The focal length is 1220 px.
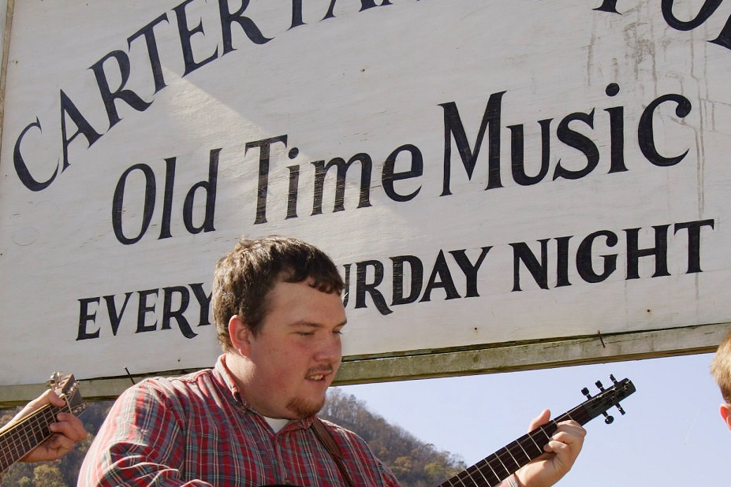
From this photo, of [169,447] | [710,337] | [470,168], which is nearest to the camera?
[169,447]

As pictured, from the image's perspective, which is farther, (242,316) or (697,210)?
(697,210)

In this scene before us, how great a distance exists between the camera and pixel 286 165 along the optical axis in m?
4.52

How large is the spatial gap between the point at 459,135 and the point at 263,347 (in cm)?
169

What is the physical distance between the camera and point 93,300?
189 inches

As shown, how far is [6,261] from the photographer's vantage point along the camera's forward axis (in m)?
5.10

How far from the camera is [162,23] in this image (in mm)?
5063

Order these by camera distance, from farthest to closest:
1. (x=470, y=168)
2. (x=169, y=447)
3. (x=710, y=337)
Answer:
(x=470, y=168)
(x=710, y=337)
(x=169, y=447)

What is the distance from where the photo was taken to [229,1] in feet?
16.1

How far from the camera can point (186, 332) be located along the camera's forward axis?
452cm

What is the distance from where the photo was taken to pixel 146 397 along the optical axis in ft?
8.29

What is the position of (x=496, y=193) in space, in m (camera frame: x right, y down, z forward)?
(0.43, -0.16, 4.00)

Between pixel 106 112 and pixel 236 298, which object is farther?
pixel 106 112

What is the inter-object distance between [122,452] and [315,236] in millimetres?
2058

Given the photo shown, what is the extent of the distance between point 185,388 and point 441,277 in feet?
5.08

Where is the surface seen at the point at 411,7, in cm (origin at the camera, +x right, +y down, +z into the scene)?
(16, -84, 444)

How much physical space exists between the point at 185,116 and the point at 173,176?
0.80 ft

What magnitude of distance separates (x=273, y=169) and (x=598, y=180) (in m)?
1.30

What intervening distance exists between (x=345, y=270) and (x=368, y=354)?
1.05 ft

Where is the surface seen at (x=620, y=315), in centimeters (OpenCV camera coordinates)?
(76, 22, 364)

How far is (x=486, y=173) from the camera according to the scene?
4.04 meters

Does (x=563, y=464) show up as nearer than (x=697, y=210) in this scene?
Yes

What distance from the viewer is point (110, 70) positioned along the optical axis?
16.8ft
